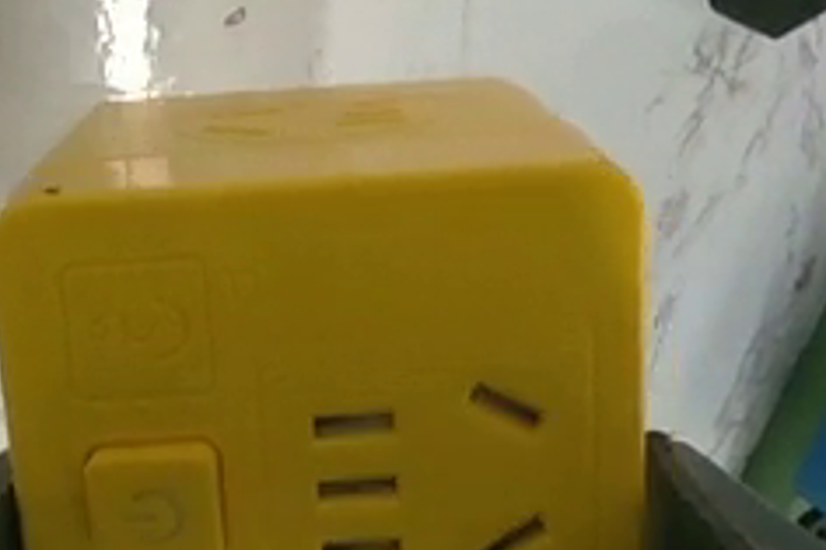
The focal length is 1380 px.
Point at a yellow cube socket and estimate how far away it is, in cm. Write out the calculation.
Pixel: (320, 464)
Opposite edges: (12, 450), (643, 398)
Size in the image = √((643 - 12)² + (450 - 398)²) = 633 px
Real size ≈ 5.5 cm
Distance = focal length × real size / size in the image = 1380 × 5.5 / 633 = 12.0 cm
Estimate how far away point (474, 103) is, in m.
0.144
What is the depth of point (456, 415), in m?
0.119
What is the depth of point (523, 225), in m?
0.115
